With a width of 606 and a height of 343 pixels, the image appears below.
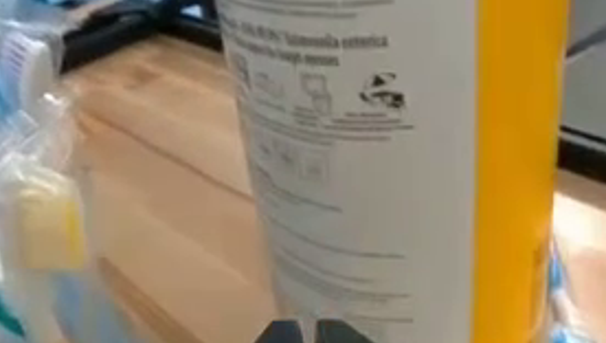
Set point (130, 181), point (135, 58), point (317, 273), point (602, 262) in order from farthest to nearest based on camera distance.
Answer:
point (135, 58) → point (130, 181) → point (602, 262) → point (317, 273)

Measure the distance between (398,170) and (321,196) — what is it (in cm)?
2.5

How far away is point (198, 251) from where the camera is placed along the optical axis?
0.407m

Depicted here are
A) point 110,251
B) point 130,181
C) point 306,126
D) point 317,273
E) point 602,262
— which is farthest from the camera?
point 130,181

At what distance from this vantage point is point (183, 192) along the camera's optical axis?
464mm

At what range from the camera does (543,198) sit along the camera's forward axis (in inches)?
9.22

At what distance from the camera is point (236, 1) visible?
0.202 meters

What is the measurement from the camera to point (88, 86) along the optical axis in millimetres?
645

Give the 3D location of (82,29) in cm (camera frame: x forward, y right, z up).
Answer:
(72.4, -22.4, 14.3)

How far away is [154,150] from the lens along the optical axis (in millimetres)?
523

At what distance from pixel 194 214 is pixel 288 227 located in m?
0.218

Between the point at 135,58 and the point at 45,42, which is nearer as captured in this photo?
the point at 45,42

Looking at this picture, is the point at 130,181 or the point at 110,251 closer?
the point at 110,251

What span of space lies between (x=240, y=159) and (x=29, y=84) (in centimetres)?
25.5

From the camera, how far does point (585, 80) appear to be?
2300 millimetres

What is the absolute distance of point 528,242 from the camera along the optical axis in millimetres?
237

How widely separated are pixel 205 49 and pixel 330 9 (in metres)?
0.511

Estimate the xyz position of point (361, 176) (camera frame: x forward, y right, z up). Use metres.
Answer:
(0.210, 0.016, -0.002)

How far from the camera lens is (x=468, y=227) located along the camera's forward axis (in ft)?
0.722

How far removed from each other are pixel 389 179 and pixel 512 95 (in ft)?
0.131

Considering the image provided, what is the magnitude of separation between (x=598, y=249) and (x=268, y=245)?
0.196m

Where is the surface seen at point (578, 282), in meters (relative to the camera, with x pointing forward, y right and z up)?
(0.346, 0.130, -0.053)

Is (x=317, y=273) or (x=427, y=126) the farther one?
(x=317, y=273)
